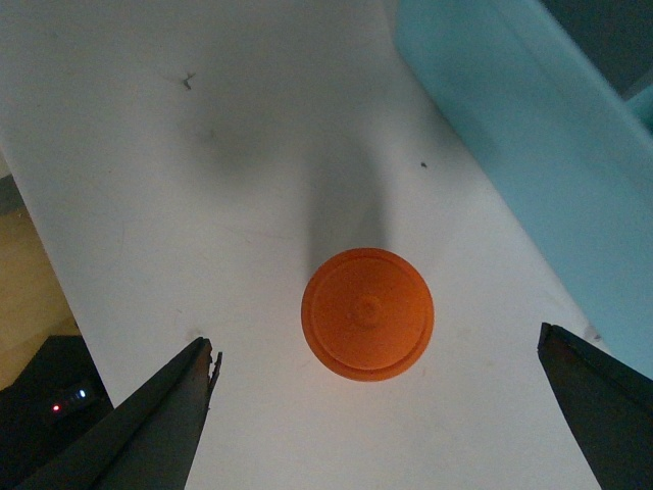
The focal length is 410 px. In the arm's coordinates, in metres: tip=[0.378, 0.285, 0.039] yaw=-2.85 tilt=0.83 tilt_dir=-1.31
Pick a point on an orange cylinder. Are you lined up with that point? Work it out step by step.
Orange cylinder: at (367, 313)
Spot straight below the gripper: (347, 349)
Error right in the image ~ 0.007 m
Error up in the image ~ 0.012 m
Image right, in the arm's axes = (cos(yaw), sin(yaw)) = (cos(-2.85), sin(-2.85)) = (-0.958, -0.287)
Image up, in the arm's axes = (-sin(yaw), cos(yaw)) = (0.287, -0.958)
Move = error right * image right + error up * image up = 0.007 * (-0.958, -0.287) + 0.012 * (0.287, -0.958) = (-0.003, -0.014) m
New position = tip + move = (0.378, 0.285) + (-0.003, -0.014) = (0.375, 0.271) m
Distance to move = sqrt((-0.003)**2 + (-0.014)**2) = 0.014 m
Lined up (within 0.02 m)? 0.014 < 0.02, so yes
